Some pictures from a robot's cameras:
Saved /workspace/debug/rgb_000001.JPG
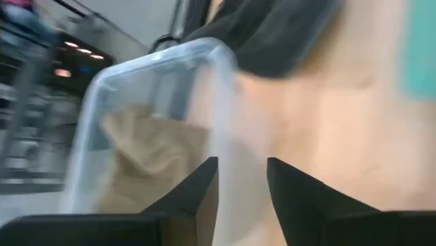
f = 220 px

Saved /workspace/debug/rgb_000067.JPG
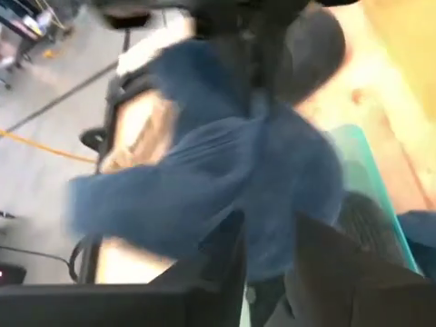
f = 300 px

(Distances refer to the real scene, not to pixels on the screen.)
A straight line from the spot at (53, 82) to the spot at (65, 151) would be 133.9 centimeters long.
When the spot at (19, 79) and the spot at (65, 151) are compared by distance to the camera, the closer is the spot at (65, 151).
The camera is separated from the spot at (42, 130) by 313.2 centimeters.
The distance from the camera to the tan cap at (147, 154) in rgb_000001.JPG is 22.2 centimeters.
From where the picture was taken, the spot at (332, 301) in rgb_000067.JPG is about 6.8 centimeters away.
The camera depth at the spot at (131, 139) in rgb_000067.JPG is 60.5 centimeters.
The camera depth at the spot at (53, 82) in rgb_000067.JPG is 353.7 centimeters.
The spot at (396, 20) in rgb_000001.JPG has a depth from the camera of 23.7 centimeters.
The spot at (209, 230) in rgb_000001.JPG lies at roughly 7.8 centimeters from the camera.
